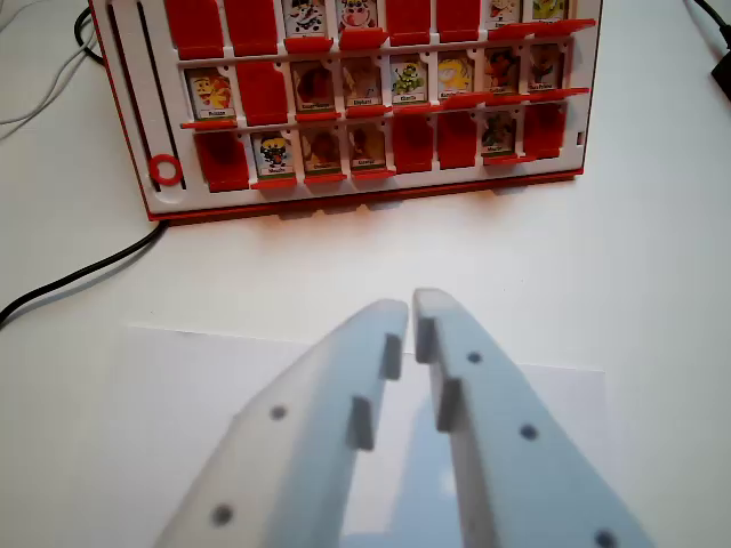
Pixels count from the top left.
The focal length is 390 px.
Report the depth value at the spot at (3, 159). Somewhere near 11.5 in.
Camera-to-spot at (501, 147) range? 11.2 in, roughly.
Quick one: depth of the spot at (55, 405)? Looks like 8.7 in.
What distance separates the spot at (21, 217) from the camera? Roughly 10.7 in.
How much distance separates the camera from the spot at (521, 392)? It's 2.8 in away.
Depth estimate for the spot at (348, 123), please. It's about 10.2 in away.
